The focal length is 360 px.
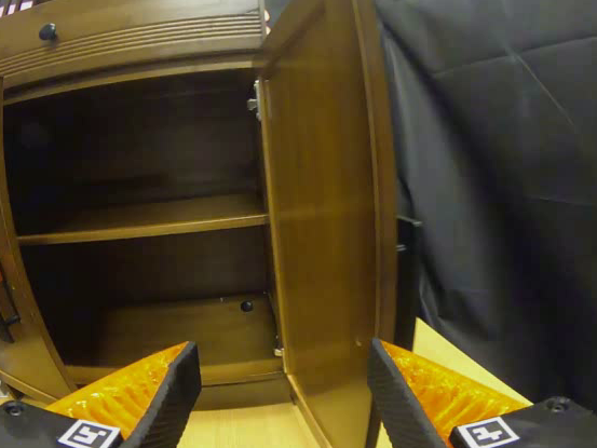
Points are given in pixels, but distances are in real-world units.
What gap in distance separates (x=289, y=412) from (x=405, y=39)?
1.22 m

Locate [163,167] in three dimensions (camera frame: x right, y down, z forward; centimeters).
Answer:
(-29.1, -13.5, 70.1)

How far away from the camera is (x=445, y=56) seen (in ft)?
2.72

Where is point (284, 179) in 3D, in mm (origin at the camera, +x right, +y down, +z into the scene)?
(-14, -50, 346)

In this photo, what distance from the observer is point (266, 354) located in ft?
1.76

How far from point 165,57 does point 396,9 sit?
1.03 metres

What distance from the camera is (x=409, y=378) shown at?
110 mm

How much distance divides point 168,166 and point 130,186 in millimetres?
103

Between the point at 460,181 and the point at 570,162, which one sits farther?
the point at 460,181

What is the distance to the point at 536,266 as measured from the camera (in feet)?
2.35

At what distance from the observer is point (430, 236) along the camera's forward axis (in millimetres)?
1052

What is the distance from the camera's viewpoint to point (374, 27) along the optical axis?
0.446ft

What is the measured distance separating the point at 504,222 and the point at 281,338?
679mm

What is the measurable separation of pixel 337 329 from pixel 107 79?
15.98 inches

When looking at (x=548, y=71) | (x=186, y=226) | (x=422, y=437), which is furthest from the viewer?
(x=548, y=71)

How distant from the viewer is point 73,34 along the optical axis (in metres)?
0.32

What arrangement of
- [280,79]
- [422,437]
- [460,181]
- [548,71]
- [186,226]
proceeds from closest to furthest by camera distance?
[422,437] < [280,79] < [186,226] < [548,71] < [460,181]

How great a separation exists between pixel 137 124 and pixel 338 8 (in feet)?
2.12

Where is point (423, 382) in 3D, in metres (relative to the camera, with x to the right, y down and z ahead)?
(0.044, 0.063, 0.105)

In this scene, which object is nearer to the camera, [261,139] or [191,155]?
[261,139]

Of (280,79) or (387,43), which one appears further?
(387,43)

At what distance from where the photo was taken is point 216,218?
1.338 ft

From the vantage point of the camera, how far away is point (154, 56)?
0.35 metres
